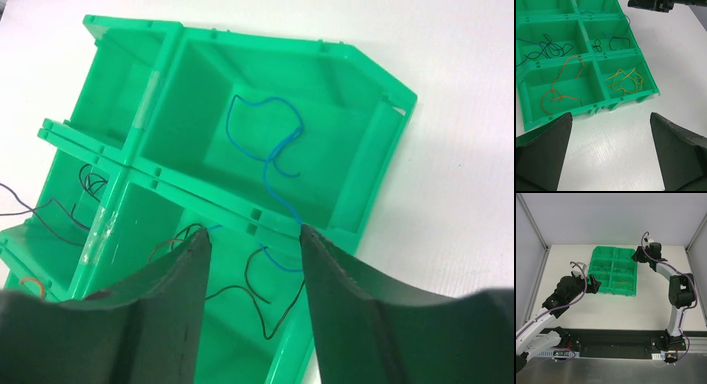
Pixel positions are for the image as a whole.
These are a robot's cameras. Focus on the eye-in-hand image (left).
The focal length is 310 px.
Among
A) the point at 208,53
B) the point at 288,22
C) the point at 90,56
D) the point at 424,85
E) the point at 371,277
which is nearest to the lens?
the point at 371,277

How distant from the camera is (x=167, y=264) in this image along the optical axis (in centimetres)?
9.8

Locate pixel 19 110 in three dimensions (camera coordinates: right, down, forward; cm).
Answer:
(-37.4, -13.6, 48.6)

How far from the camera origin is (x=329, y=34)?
27.9cm

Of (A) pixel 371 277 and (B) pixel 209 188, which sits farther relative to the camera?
(B) pixel 209 188

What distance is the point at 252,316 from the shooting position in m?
0.26

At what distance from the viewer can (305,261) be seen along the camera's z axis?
0.13m

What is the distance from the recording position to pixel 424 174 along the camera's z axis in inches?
9.00

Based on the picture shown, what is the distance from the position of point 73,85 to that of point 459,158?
18.56 inches

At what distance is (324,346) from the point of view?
10.0 cm

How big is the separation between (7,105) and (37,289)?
0.40 m

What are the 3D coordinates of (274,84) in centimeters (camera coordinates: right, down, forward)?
(1.4, -9.7, 27.1)

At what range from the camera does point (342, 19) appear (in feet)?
0.91

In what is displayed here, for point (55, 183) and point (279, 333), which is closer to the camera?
point (279, 333)

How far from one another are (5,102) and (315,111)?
0.53 meters

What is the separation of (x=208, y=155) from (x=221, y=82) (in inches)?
2.79

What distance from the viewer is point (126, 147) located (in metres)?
0.25
